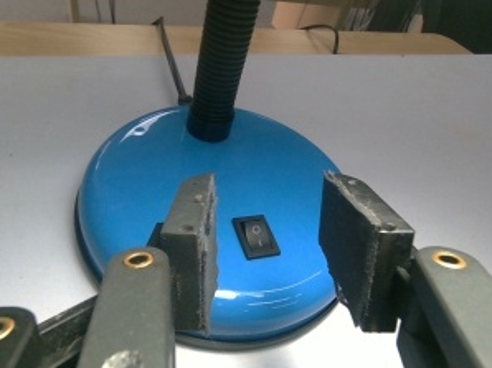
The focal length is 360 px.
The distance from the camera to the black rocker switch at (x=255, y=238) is 0.15 meters.
